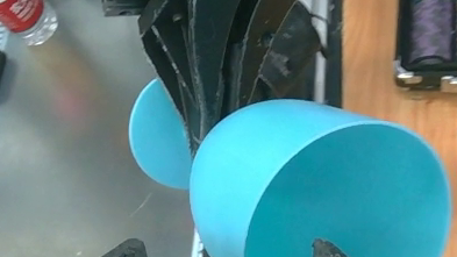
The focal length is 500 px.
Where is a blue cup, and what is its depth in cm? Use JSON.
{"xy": [157, 131], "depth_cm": 28.8}
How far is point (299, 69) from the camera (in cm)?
42.2
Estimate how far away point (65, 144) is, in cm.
62.1
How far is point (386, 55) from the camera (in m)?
0.536
